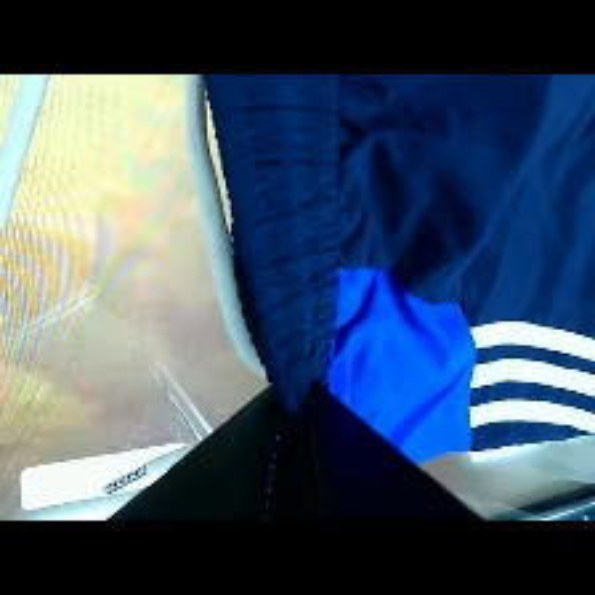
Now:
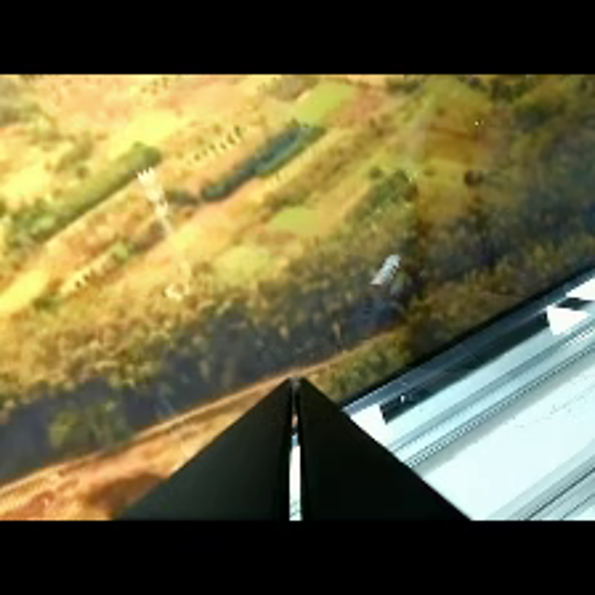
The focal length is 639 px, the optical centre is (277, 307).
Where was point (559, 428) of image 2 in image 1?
out of view
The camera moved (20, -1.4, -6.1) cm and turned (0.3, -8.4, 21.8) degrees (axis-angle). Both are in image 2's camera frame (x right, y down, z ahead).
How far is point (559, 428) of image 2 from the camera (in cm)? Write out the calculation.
Match in image 1: out of view, so can't triangulate
Depth ~ 49.4 cm
